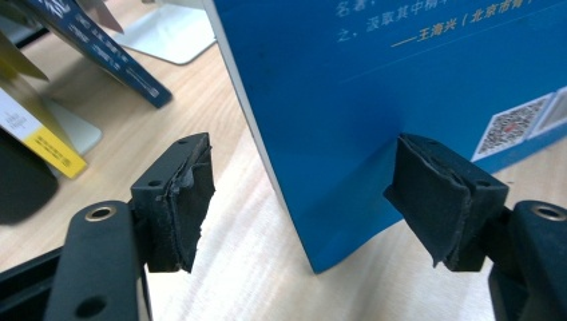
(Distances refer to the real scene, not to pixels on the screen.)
Find the distance between pixel <46, 67> and pixel <149, 75>.
=> Roughly 7.4 inches.
When you look at this photo, can you tell me which of the two, pixel <149, 75> or pixel <508, 121>, is positioned farther away from the camera that took it?
=> Pixel <149, 75> is the more distant one.
How far is pixel <363, 147> from pixel <508, 121>?
=> Around 2.9 inches.
So how far is pixel <535, 115> from pixel <421, 284>?
=> ~3.5 inches
Taking 22 inches as the threshold, is pixel <46, 67> beyond it from the camera? (Y/N)
=> N.
Need depth of pixel <363, 147> from the camera.
=> Pixel <363, 147> sits about 3.9 inches away.
